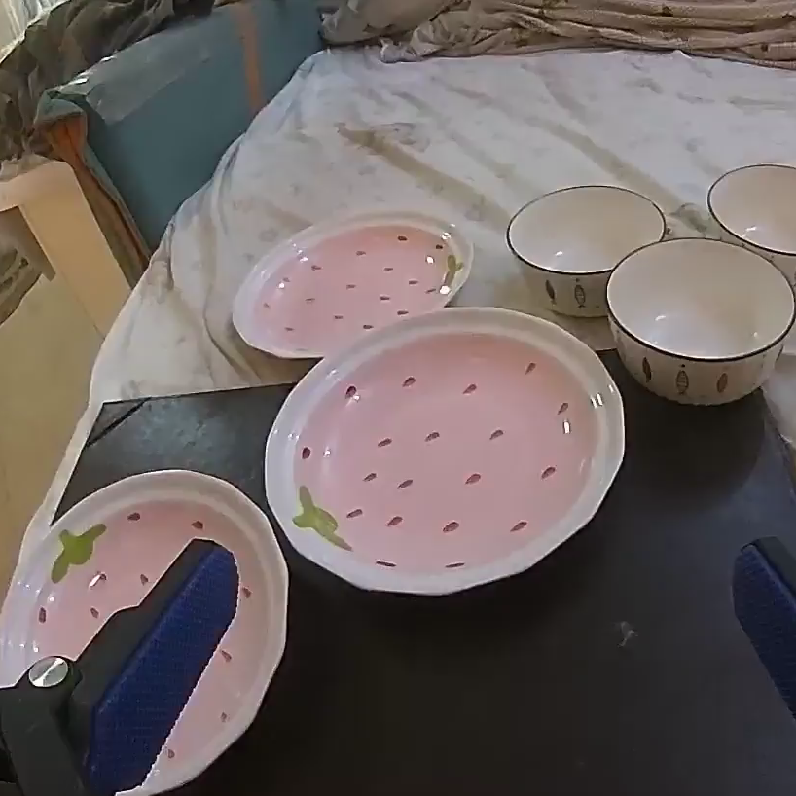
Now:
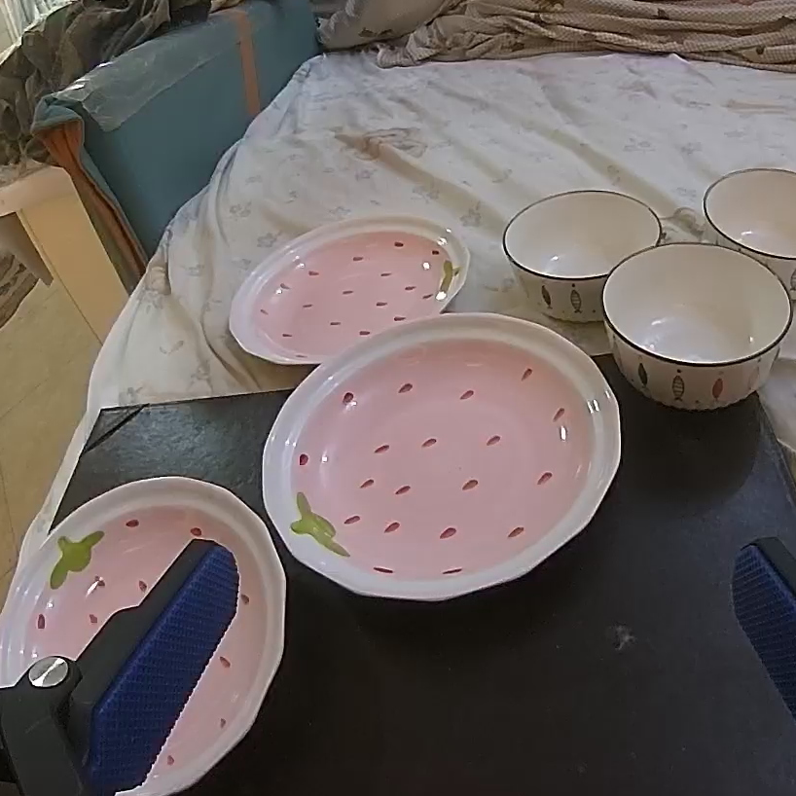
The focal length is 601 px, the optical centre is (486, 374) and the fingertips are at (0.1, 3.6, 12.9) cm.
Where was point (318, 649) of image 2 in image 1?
[320, 643]
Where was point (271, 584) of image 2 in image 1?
[272, 578]
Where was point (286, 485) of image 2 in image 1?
[288, 478]
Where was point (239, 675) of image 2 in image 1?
[240, 670]
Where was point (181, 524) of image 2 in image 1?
[183, 518]
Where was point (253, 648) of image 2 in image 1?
[255, 643]
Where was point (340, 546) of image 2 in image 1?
[342, 539]
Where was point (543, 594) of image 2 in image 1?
[546, 588]
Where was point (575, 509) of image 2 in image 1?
[578, 504]
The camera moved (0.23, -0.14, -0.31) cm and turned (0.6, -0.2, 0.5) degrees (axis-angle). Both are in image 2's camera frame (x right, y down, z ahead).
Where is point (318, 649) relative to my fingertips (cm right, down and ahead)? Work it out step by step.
In image 1: (320, 643)
Lens distortion: too large to triangulate
Estimated depth ≈ 26.7 cm
Right of the camera ≈ -8.3 cm
Down from the camera ≈ 13.6 cm
Offset = (right, down, depth) - fingertips = (-8.3, 13.6, 26.7) - (0.1, 3.6, 12.9) = (-8.4, 10.0, 13.8) cm
Is that point where the fingertips would close? no
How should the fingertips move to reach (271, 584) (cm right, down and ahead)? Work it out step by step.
In image 1: (272, 578)
Lens distortion: too large to triangulate
Estimated depth ≈ 26.6 cm
Right of the camera ≈ -10.5 cm
Down from the camera ≈ 10.2 cm
Offset = (right, down, depth) - fingertips = (-10.5, 10.2, 26.6) - (0.1, 3.6, 12.9) = (-10.6, 6.6, 13.7) cm
Is that point where the fingertips would close? no
